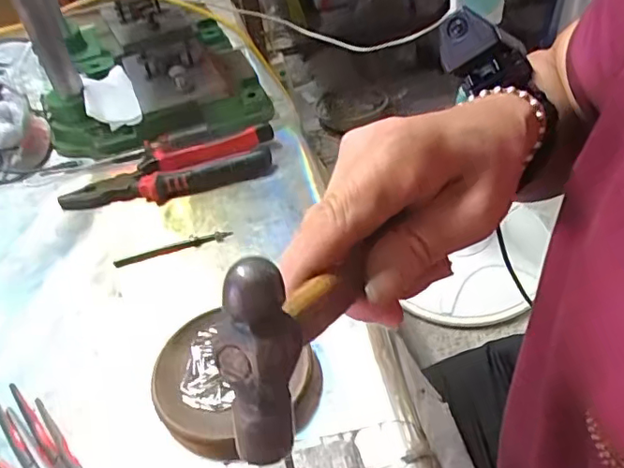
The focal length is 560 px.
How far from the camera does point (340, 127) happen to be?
1555 mm

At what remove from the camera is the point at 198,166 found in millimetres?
567

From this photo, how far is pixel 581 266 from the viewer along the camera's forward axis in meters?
0.283

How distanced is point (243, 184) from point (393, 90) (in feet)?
4.173

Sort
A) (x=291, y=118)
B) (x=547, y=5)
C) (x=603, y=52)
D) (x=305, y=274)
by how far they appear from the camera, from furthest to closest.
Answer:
(x=547, y=5) → (x=291, y=118) → (x=603, y=52) → (x=305, y=274)

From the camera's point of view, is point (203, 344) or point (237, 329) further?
point (203, 344)

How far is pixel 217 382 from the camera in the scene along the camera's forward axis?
15.88 inches

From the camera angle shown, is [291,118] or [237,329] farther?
[291,118]

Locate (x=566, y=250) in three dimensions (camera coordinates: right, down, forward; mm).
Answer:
(138, 9, 302)

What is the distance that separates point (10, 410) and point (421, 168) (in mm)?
363

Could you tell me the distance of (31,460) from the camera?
0.375 m

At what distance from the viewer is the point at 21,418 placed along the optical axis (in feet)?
1.308

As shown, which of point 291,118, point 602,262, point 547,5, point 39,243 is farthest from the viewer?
point 547,5

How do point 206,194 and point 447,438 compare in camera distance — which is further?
point 206,194

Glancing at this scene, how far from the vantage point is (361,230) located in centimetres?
19.7

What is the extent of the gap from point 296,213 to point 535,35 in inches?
55.77

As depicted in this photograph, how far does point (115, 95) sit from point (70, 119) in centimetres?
5.9

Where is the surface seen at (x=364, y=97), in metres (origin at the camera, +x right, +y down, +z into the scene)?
(0.150, -0.392, 1.602)

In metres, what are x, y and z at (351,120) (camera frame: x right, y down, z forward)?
(0.115, -0.328, 1.604)

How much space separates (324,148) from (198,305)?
3.409ft

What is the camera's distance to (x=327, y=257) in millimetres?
193

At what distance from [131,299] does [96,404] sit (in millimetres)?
95

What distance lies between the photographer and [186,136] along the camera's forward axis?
63.5cm
